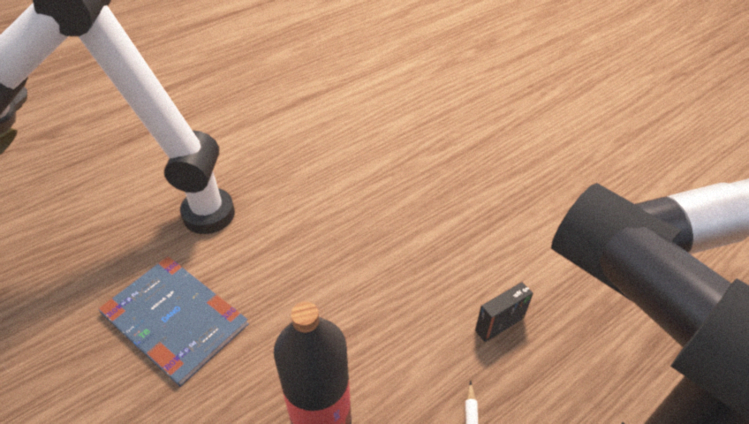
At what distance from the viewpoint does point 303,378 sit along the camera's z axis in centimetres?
65.8

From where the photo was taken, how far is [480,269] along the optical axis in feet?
3.472

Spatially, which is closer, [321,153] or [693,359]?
[693,359]

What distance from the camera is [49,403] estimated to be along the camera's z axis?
883 millimetres

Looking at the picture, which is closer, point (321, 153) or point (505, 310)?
point (505, 310)

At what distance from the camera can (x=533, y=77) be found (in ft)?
4.834

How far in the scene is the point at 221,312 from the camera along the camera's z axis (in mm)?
977

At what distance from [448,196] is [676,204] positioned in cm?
57.3

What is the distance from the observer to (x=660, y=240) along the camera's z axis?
23.24 inches

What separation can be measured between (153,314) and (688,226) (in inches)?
32.02

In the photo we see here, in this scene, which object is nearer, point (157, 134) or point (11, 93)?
point (11, 93)

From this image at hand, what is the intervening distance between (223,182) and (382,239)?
37.1 centimetres

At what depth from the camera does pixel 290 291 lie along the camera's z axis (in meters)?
1.024

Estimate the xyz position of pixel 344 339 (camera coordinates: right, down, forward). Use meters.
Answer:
(-0.037, 0.154, 0.693)

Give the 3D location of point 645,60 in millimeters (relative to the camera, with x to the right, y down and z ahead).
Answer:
(721, -403, 1527)

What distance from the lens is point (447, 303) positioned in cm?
100.9

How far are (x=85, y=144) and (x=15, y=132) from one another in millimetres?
220
